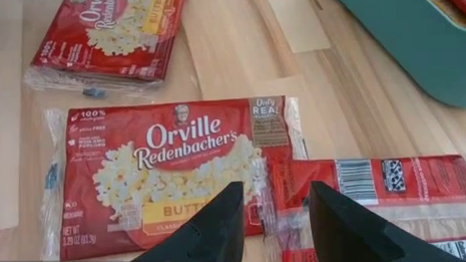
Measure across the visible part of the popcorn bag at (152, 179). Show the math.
Real size ~ 15.1 cm
Edges: (46, 186), (266, 172)
Apparent size = sqrt((266 - 46)**2 + (186 - 172)**2) = 220 px
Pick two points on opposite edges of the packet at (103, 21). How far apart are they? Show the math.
Real size ~ 10.4 cm
Edges: (57, 11), (173, 38)
Apparent size = sqrt((173 - 57)**2 + (38 - 11)**2) = 119 px
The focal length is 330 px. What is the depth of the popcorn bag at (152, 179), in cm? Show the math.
Depth = focal length * real size / apparent size = 330 * 15.1 / 220 = 22.6 cm
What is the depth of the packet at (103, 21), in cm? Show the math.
Depth = focal length * real size / apparent size = 330 * 10.4 / 119 = 28.8 cm
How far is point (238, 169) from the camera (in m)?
0.23
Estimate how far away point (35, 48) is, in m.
0.28
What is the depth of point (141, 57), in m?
0.27
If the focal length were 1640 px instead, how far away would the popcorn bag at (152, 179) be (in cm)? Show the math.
Depth = focal length * real size / apparent size = 1640 * 15.1 / 220 = 112.6 cm
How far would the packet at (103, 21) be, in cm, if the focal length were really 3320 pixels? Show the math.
Depth = focal length * real size / apparent size = 3320 * 10.4 / 119 = 290.2 cm
